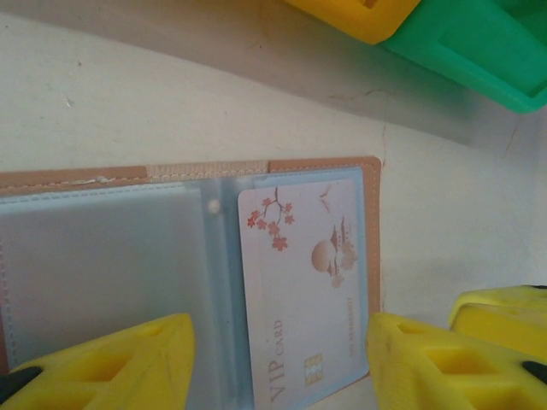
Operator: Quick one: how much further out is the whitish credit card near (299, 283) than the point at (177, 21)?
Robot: ~2.4 centimeters
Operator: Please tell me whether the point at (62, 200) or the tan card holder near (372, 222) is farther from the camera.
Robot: the tan card holder near (372, 222)
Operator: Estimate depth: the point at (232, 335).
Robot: ~11.6 centimeters
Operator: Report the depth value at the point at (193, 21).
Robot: ~11.2 centimeters
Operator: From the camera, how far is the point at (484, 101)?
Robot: ~21.1 centimeters
